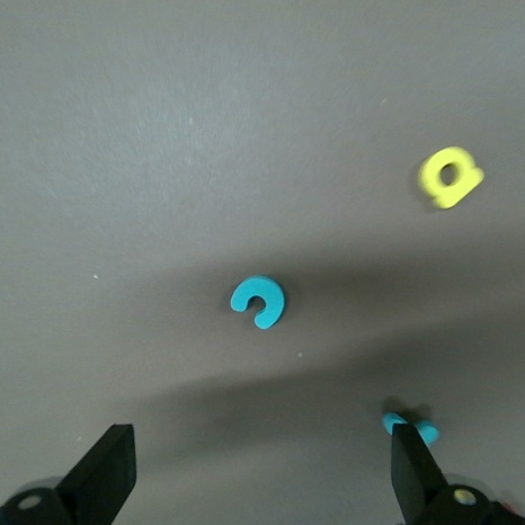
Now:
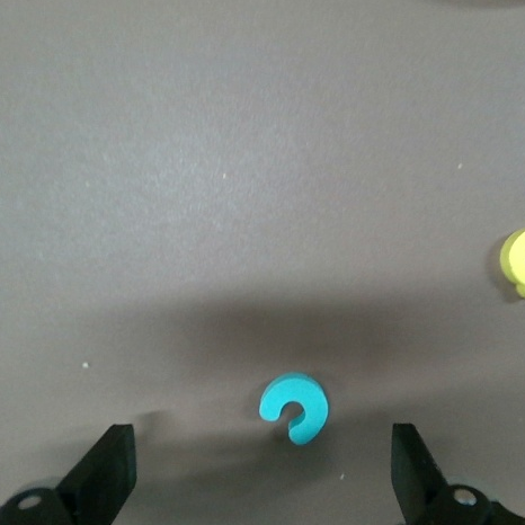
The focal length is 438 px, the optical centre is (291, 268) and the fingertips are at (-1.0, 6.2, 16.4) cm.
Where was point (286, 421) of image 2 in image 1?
[252, 313]
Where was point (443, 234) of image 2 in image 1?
[371, 160]
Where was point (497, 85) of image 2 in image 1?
[412, 28]
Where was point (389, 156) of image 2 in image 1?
[324, 96]
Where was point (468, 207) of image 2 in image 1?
[391, 136]
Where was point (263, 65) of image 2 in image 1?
[215, 25]
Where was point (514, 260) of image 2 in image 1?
[429, 178]
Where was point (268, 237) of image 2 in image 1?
[230, 167]
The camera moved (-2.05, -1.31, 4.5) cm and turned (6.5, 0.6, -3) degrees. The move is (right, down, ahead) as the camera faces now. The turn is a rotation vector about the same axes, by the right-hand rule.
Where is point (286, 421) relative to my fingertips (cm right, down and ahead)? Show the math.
In image 1: (252, 313)
Lens distortion: small
With the camera's turn undone = (252, 313) rotated by (-6.5, -0.6, 3) degrees = (243, 362)
Shift in y = 362 - 421 = -59 px
Pixels from centre = 362 - 268 = 94 px
Depth = (focal length * move down - pixels from centre * move ahead) / shift = (438 * (-1.31) - 94 * 4.5) / (-59) = (-573.78 - 423) / (-59) = -996.78 / (-59) = 16.9 cm
Right of the camera = (x - centre x) * depth / focal length = (286 - 291) * 16.9 / 438 = -0.2 cm
Down from the camera = (y - centre y) * depth / focal length = (421 - 268) * 16.9 / 438 = 5.9 cm
Offset = (right, down, depth) - fingertips = (-0.2, 5.9, 16.9) - (-1.0, 6.2, 16.4) = (0.8, -0.3, 0.5) cm
Between the fingers? yes
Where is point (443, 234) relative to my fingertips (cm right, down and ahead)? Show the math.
In image 1: (371, 160)
Lens distortion: small
With the camera's turn undone = (371, 160) rotated by (-6.5, -0.6, 3) degrees = (369, 216)
Shift in x = 369 - 443 = -74 px
Pixels from centre = 369 - 291 = 78 px
Depth = (focal length * move right - pixels from centre * move ahead) / shift = (438 * (-2.05) - 78 * 4.5) / (-74) = (-897.9 - 351) / (-74) = -1248.9 / (-74) = 16.9 cm
Right of the camera = (x - centre x) * depth / focal length = (443 - 291) * 16.9 / 438 = 5.9 cm
Down from the camera = (y - centre y) * depth / focal length = (234 - 268) * 16.9 / 438 = -1.3 cm
Offset = (right, down, depth) - fingertips = (5.9, -1.3, 16.9) - (-1.0, 6.2, 16.4) = (6.9, -7.5, 0.5) cm
Between the fingers? no
